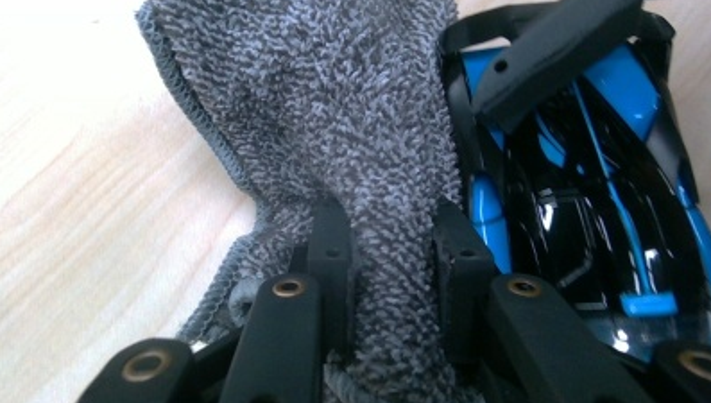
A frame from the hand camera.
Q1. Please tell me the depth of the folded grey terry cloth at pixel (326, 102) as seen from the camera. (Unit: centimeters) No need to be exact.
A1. roughly 8 cm

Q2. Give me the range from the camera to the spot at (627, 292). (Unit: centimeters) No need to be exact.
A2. roughly 9 cm

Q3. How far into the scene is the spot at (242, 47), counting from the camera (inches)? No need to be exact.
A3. roughly 3 in

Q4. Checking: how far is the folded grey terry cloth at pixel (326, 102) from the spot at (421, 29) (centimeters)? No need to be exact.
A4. roughly 4 cm

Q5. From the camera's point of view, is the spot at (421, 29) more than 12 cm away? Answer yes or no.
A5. no

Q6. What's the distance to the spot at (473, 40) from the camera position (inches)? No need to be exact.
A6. roughly 5 in

